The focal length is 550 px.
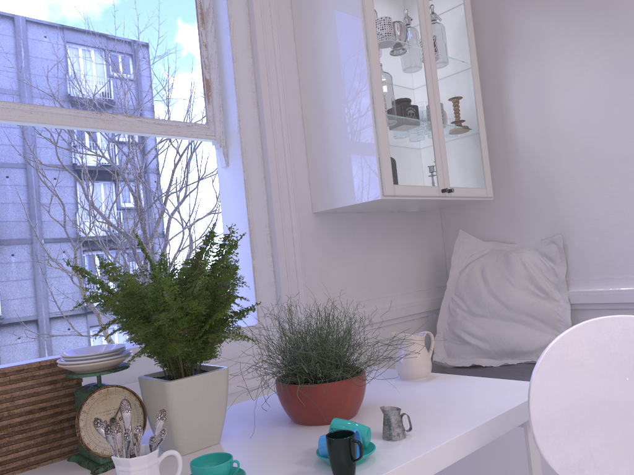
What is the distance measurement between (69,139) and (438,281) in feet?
12.2

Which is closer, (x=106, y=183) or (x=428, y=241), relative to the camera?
(x=428, y=241)

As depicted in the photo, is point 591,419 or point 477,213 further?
point 477,213

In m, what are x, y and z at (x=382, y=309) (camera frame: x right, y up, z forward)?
(0.30, -0.34, 2.55)

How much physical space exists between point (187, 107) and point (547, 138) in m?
1.62

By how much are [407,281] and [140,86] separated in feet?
4.98

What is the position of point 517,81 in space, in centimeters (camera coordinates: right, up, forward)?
(96, 75, 264)

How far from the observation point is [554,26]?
2.50 m

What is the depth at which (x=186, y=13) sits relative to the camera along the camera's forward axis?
2.19m

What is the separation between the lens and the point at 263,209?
2.21 metres

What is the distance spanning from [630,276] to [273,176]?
61.1 inches

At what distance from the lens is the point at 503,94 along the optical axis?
270cm

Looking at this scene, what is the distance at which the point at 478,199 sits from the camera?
8.32ft

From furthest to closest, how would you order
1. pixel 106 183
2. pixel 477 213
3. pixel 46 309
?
pixel 106 183
pixel 46 309
pixel 477 213

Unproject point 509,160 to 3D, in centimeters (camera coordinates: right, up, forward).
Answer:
(94, 38, 269)

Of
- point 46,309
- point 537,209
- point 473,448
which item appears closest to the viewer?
point 473,448

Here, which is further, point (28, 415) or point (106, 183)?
point (106, 183)

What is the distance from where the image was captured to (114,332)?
1.28 m

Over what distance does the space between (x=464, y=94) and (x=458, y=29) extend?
307 millimetres

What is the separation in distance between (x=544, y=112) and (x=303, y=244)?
1.30 m

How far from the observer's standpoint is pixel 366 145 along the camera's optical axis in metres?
2.10

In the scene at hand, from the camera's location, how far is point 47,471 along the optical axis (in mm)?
1217

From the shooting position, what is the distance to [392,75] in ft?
7.14
